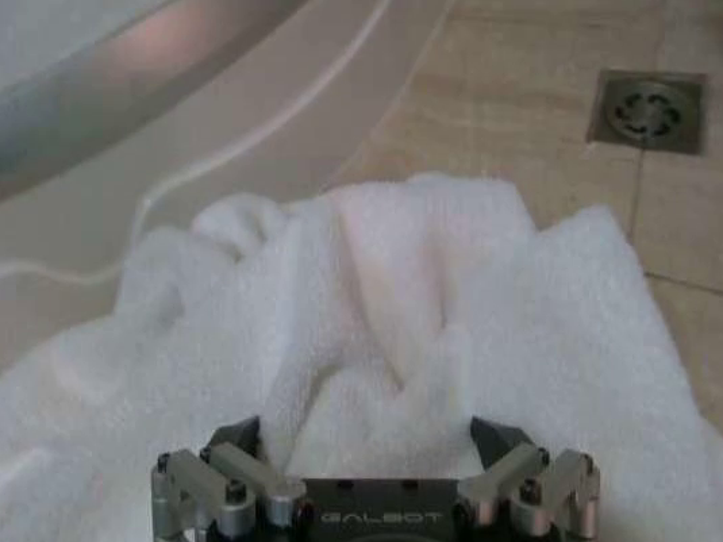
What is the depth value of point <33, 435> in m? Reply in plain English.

Looking through the camera, point <33, 435> is about 0.249 m away.

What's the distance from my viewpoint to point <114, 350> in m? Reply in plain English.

Point <114, 350> has a depth from the camera of 0.263 m.

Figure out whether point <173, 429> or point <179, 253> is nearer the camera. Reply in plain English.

Of point <179, 253> and point <173, 429>, the one in front from the camera's view is point <173, 429>.

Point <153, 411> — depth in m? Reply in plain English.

Relative to the camera, point <153, 411> sits at a depth of 0.233 m.

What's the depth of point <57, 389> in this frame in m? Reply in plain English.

From the viewpoint of this photo, point <57, 389> is 0.255 m away.

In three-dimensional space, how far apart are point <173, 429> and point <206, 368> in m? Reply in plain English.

Between point <173, 429> and point <206, 368>, the distance is 0.029 m.

